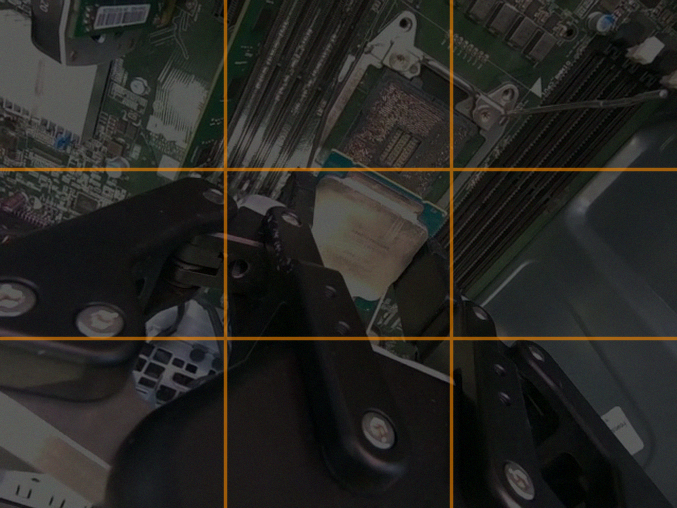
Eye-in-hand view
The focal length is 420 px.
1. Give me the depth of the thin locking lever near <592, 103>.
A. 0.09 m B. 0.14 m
B
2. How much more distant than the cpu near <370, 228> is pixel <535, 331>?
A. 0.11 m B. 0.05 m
B
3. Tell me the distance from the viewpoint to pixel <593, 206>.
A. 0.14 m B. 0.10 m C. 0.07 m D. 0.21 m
D
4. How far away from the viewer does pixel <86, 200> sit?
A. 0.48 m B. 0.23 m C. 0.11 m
B
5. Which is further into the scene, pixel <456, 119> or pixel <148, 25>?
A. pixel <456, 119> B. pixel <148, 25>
A
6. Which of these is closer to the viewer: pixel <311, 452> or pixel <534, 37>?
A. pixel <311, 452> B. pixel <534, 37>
A
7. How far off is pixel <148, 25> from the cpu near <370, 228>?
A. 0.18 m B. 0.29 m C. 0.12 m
C
